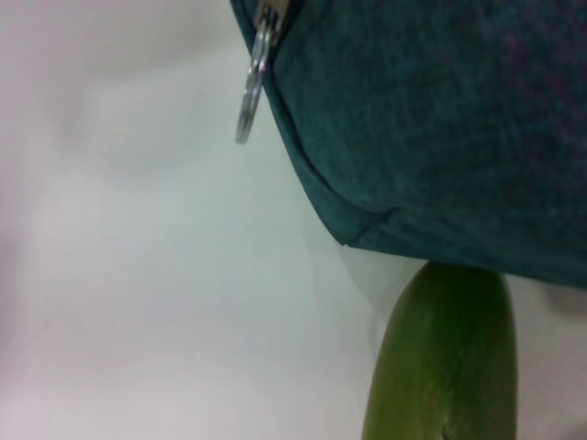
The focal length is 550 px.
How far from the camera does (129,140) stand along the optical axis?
23.6 cm

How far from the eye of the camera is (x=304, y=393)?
0.216 m

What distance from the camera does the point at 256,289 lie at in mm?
223

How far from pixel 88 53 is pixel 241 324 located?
0.134m

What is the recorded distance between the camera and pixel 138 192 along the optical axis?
23.2 centimetres

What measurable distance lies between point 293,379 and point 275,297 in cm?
3.2

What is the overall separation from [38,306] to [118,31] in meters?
0.121

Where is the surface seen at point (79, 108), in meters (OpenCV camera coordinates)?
(-0.094, -0.048, 0.239)

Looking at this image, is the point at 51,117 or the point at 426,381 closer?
the point at 426,381

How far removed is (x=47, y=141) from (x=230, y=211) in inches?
3.31

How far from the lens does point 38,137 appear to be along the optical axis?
0.238 metres

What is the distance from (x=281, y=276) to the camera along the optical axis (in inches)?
8.81

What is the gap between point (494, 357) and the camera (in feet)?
0.575

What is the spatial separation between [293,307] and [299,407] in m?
0.038

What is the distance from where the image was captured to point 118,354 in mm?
222

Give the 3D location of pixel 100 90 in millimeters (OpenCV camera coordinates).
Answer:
(-85, -56, 240)

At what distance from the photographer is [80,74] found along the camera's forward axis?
24.2 cm

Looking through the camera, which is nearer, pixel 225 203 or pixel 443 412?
pixel 443 412

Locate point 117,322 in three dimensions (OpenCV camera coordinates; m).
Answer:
(-0.073, 0.040, 0.224)

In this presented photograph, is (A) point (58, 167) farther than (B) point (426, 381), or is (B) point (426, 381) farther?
(A) point (58, 167)

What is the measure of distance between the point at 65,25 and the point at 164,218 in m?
0.098
